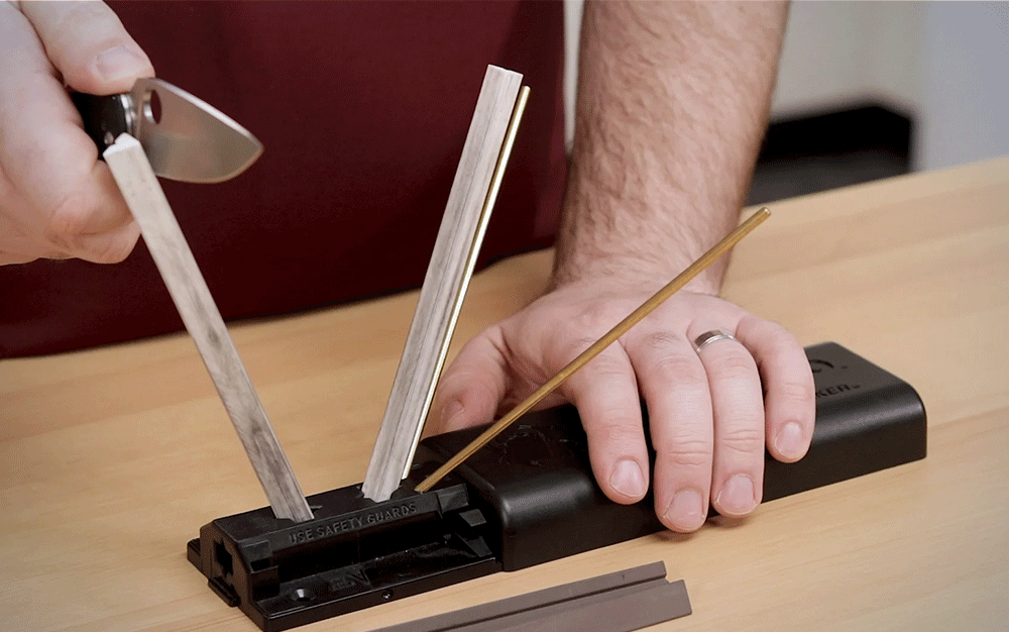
[request] How wide is the brass rod @ (472,258) where the fingers would close on it, in cm? Answer in JSON.
[reply] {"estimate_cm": 0.3}
[request] Compute the depth of the sharpener clamp in camera coordinates. Answer in cm. Answer in JSON.
[reply] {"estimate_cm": 66.7}
[request] What is the true length of the sharpener clamp, not its size in pixels, in cm? Answer in JSON.
[reply] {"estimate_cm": 27.5}
